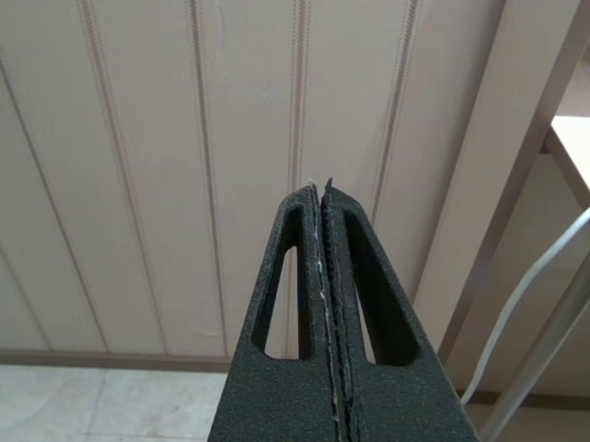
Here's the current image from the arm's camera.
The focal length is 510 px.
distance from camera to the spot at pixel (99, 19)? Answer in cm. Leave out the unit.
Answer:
53.5
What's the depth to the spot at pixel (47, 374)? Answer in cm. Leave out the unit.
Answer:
91.5
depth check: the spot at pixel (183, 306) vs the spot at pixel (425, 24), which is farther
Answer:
spot at pixel (183, 306)
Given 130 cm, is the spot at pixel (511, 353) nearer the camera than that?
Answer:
Yep.
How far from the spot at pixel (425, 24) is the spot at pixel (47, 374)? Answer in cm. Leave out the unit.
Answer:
86.1
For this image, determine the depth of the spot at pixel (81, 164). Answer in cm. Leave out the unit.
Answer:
65.4
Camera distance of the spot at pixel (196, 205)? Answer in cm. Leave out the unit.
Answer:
70.6
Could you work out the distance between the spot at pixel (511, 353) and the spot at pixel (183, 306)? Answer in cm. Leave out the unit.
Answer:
57.7
